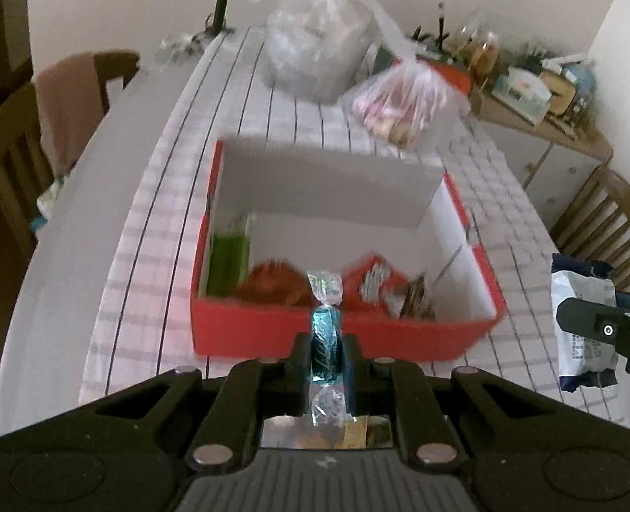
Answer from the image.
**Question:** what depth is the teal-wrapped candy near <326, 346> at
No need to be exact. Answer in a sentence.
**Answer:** Seen from the camera, the teal-wrapped candy near <326, 346> lies at a depth of 133 mm.

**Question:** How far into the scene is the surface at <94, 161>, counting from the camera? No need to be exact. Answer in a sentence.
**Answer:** Along the camera's viewing axis, the surface at <94, 161> is 488 mm out.

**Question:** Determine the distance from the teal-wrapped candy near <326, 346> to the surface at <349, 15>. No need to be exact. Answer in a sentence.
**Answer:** A straight line from the teal-wrapped candy near <326, 346> to the surface at <349, 15> would be 715 mm long.

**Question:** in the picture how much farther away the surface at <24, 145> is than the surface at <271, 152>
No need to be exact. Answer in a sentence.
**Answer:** The camera's distance to the surface at <24, 145> is greater than its distance to the surface at <271, 152> by 169 mm.

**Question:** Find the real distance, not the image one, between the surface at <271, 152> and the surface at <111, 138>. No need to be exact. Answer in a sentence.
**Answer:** The segment joining the surface at <271, 152> and the surface at <111, 138> has a length of 306 mm.

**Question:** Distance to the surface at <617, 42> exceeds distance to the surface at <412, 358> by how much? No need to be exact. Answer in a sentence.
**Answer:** The distance from the camera to the surface at <617, 42> exceeds that to the surface at <412, 358> by 474 mm.

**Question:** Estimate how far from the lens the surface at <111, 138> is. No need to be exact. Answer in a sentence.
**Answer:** The surface at <111, 138> has a depth from the camera of 528 mm.

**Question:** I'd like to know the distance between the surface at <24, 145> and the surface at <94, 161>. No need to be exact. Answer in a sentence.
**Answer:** Going straight from the surface at <24, 145> to the surface at <94, 161> covers 299 mm.

